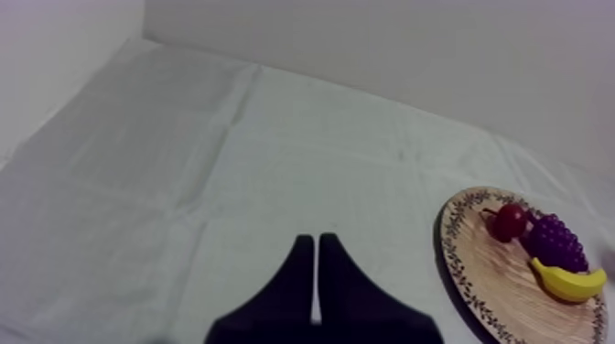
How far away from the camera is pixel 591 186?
2.283 feet

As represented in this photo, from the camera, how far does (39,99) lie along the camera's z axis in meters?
0.375

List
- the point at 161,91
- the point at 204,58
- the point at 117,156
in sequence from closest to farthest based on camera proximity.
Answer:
1. the point at 117,156
2. the point at 161,91
3. the point at 204,58

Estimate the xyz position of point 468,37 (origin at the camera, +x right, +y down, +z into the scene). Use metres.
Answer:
(0.313, -0.269, 0.601)

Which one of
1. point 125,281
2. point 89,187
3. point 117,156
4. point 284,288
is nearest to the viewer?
point 284,288

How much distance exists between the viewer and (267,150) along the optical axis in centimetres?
46.7

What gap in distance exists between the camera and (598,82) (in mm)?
620

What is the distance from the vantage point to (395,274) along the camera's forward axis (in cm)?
36.5

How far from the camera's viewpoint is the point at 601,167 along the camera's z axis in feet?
2.464

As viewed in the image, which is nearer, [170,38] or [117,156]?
[117,156]

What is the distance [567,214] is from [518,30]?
0.386 metres

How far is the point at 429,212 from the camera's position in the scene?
1.495 ft

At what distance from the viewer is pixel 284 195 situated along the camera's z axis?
0.413 meters

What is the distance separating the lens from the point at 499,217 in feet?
1.470

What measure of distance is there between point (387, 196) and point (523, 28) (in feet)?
1.577

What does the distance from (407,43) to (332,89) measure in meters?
0.171

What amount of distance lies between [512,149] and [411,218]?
0.423m

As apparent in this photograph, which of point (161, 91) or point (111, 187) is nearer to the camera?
point (111, 187)

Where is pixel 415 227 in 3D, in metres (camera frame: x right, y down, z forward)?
(0.136, 0.066, 0.429)

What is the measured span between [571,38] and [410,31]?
0.388 meters

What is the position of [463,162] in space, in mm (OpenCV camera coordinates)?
(276, -22, 584)

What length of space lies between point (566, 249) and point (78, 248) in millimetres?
604

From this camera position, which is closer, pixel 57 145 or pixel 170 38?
pixel 57 145
